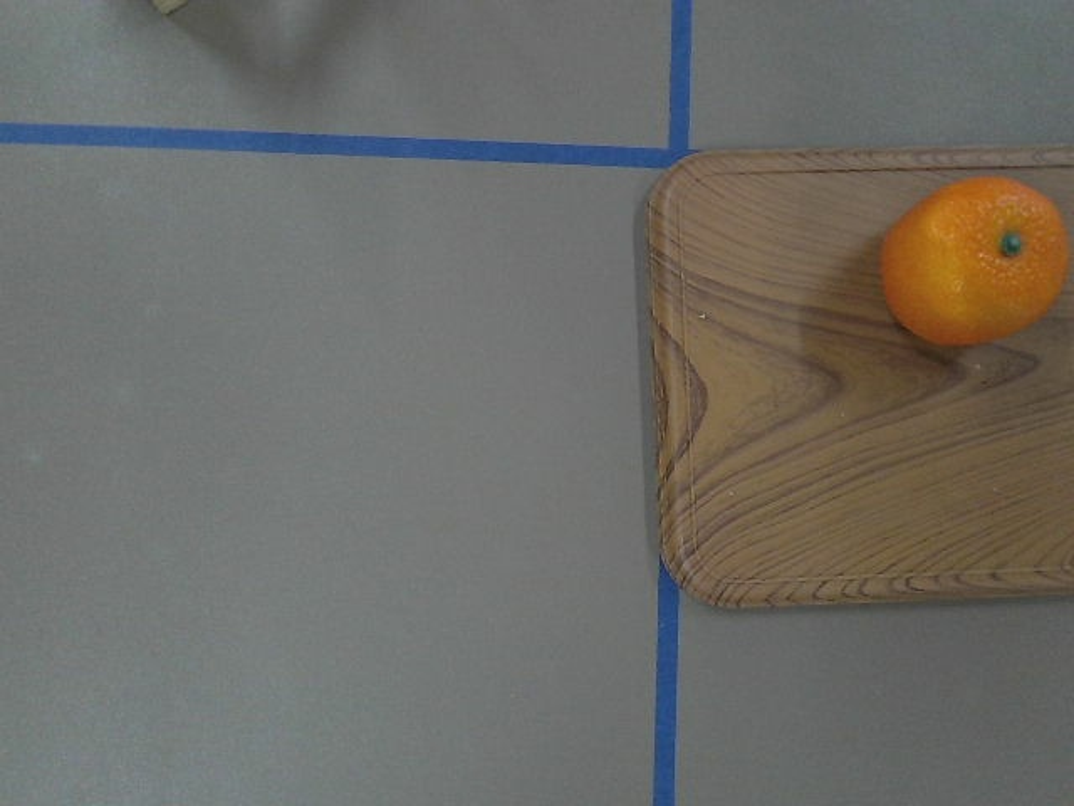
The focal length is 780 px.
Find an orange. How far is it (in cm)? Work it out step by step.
Location: (974, 259)
Endpoints: (952, 184), (999, 340)
Span in the image = √((999 − 952)² + (340 − 184)²) = 163 px
Real span ≈ 6.9 cm
Depth = focal length × real span ÷ span in the image = 780 × 6.9 ÷ 163 = 33.0 cm
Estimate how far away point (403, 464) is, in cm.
37.1
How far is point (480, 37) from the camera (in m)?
0.385
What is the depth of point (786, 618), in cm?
37.0
